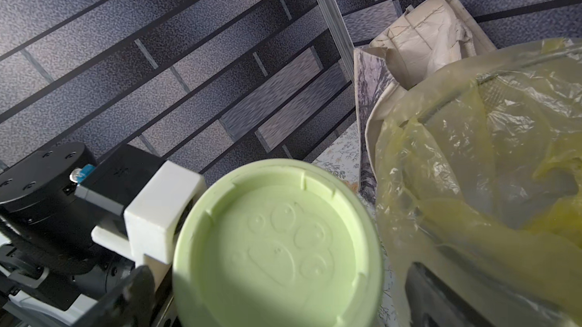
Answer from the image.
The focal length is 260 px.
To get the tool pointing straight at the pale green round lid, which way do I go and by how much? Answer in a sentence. You'd go 0mm to the right and 5mm up.
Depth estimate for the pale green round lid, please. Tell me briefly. Maybe 94mm.
